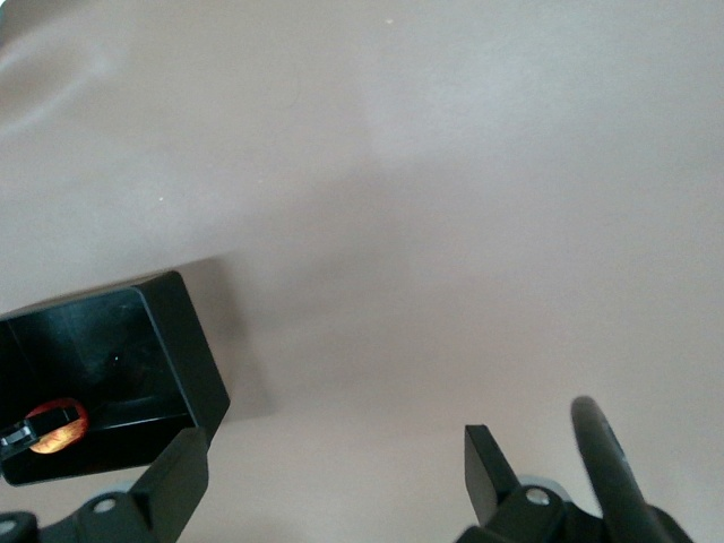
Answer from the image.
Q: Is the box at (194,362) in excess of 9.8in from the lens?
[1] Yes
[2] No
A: [1] Yes
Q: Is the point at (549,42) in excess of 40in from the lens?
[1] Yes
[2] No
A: [2] No
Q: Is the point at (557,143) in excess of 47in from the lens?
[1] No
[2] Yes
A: [1] No
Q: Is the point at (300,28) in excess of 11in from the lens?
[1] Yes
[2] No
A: [1] Yes
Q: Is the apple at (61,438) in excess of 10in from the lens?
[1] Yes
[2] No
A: [1] Yes
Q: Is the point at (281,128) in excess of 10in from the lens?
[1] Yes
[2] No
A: [1] Yes
